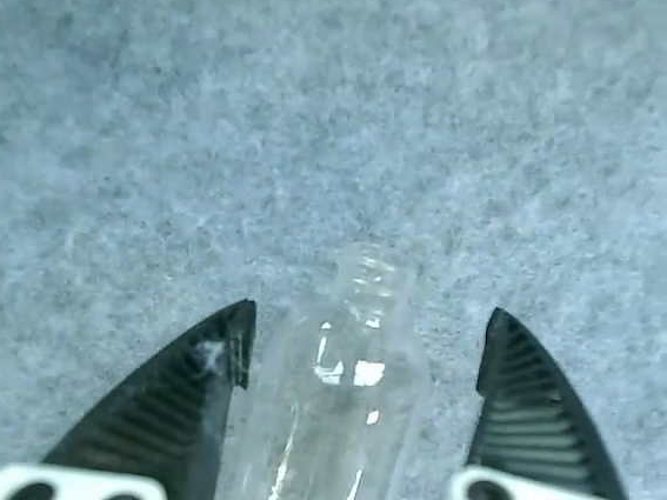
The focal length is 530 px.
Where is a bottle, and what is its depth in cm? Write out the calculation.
Position in the image: (339, 391)
Edge pixels: (263, 364), (428, 396)
Apparent span = √((428 - 263)² + (396 - 364)²) = 168 px
True span ≈ 5.0 cm
Distance = focal length × true span / apparent span = 530 × 5.0 / 168 = 15.8 cm
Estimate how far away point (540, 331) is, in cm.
15.2
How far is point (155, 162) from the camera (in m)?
0.14
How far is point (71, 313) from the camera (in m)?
0.15
